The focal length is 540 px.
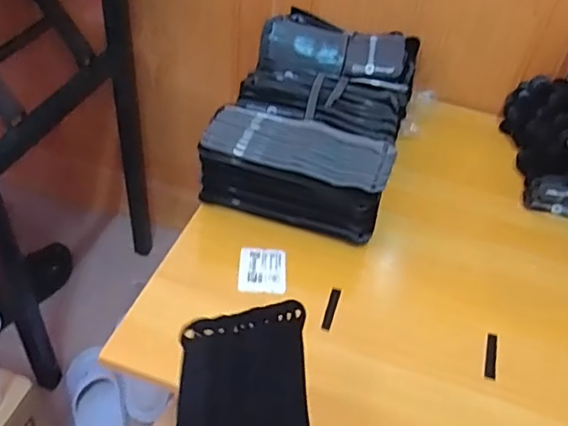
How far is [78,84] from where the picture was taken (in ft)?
2.716

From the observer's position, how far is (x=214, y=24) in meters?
0.928

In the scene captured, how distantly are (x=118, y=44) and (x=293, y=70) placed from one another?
321 millimetres

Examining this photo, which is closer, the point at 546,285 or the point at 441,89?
the point at 546,285

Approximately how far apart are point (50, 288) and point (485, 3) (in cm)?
97.0

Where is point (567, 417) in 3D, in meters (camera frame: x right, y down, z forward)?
(0.259, 0.187, 0.496)

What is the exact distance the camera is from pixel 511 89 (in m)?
0.837

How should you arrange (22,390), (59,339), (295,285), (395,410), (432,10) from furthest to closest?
(59,339)
(432,10)
(22,390)
(295,285)
(395,410)

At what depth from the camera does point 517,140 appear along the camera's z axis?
778mm

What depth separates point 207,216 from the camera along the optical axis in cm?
62.7

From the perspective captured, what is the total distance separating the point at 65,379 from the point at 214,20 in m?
0.699

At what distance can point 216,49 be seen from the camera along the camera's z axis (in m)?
0.956

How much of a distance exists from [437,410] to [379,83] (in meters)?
0.423

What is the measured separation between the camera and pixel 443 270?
0.608 m

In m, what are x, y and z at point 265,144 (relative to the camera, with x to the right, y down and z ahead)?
(-0.021, -0.075, 0.592)

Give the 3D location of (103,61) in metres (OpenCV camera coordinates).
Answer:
(-0.289, -0.242, 0.869)

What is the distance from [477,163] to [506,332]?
0.277m

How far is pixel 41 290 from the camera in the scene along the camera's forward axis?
1120 mm

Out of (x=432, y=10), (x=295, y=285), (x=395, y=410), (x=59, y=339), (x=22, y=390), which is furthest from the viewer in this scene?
(x=59, y=339)

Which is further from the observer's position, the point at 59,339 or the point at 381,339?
the point at 59,339

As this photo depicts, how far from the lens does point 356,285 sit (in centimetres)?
57.4

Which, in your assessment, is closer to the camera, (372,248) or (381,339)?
(381,339)

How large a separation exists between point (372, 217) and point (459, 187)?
168 millimetres
